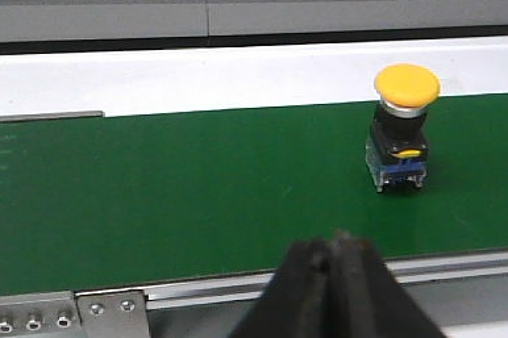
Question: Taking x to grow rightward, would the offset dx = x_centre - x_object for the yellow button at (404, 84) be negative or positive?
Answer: negative

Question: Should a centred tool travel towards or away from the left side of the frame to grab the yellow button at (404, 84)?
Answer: away from

